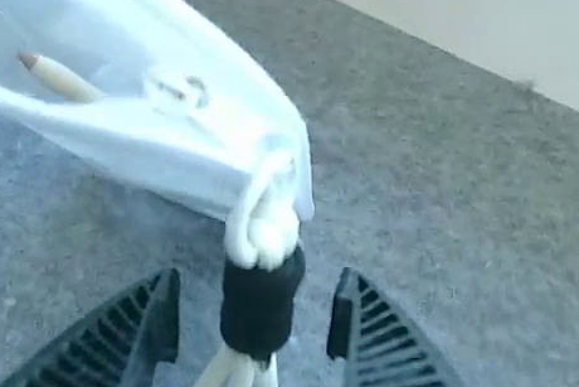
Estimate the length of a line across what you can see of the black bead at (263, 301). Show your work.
Real size: about 1.6 cm
Edges: (222, 299), (294, 304)
Size in pixels = sqrt((294 - 222)^2 + (304 - 299)^2) = 72 px
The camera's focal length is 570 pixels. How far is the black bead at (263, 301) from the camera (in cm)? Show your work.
Depth = focal length * real size / size in pixels = 570 * 1.6 / 72 = 12.7 cm
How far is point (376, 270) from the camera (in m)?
0.281
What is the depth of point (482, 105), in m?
0.399
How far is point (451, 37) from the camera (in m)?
0.453
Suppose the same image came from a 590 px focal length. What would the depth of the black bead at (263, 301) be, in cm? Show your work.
Depth = focal length * real size / size in pixels = 590 * 1.6 / 72 = 13.1 cm
